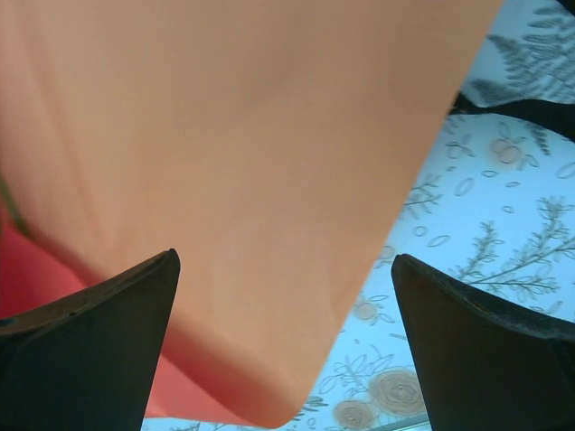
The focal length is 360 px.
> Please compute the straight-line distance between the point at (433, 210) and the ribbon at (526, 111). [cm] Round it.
6 cm
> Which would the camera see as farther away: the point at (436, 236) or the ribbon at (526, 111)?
The point at (436, 236)
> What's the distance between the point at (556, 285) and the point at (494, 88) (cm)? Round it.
11 cm
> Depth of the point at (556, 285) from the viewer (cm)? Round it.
18 cm
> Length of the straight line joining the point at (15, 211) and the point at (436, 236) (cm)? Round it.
30 cm
